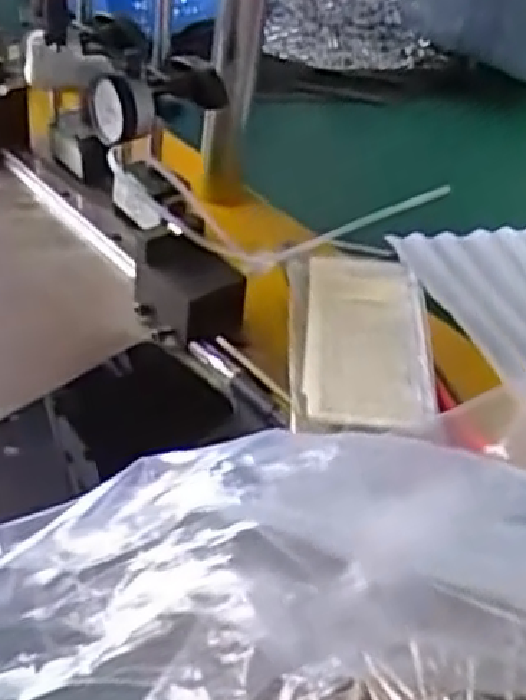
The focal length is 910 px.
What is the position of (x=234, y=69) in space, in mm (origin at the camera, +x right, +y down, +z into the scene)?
(-18, -181, 572)

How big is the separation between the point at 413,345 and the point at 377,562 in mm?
132

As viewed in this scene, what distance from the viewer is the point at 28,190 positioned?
0.629 metres

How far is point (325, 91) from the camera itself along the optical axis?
78.1 centimetres

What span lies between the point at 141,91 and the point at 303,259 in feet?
0.441

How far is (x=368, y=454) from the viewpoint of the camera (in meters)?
0.373

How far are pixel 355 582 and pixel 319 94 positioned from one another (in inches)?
20.22

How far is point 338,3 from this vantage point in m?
0.902

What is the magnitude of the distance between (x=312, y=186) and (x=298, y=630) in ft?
1.890

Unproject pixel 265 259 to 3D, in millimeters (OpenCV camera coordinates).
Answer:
(1, -54, 535)

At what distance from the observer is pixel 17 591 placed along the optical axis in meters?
0.371

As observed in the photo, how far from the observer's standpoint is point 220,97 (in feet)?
1.714

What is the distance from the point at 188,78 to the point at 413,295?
18.0 centimetres

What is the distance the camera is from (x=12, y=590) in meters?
0.371

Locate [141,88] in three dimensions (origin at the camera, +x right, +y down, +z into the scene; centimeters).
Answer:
(-6.5, -14.0, 47.4)

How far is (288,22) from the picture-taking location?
872mm

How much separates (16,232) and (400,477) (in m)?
0.323

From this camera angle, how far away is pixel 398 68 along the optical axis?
84.4 centimetres
